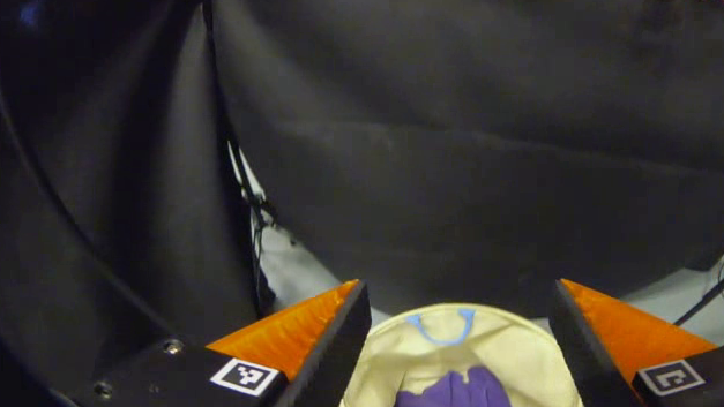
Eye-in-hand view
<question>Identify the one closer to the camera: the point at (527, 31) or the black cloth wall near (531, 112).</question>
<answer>The point at (527, 31), it seems.</answer>
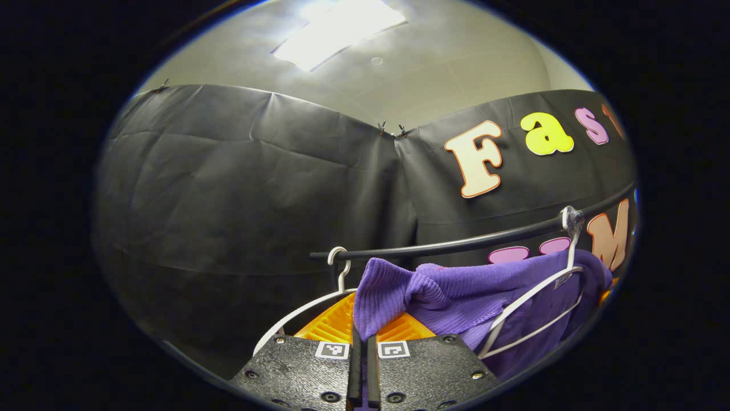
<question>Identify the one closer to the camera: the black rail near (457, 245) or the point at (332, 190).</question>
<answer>The black rail near (457, 245), it seems.</answer>
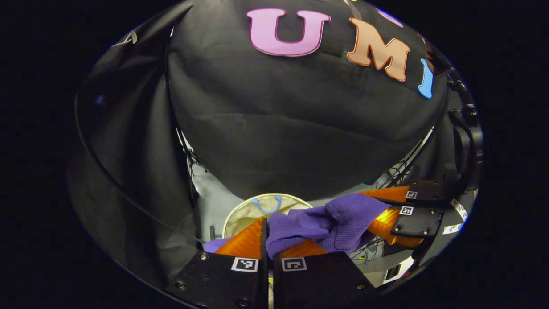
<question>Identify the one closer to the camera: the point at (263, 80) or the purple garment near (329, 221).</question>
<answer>The purple garment near (329, 221), it seems.</answer>
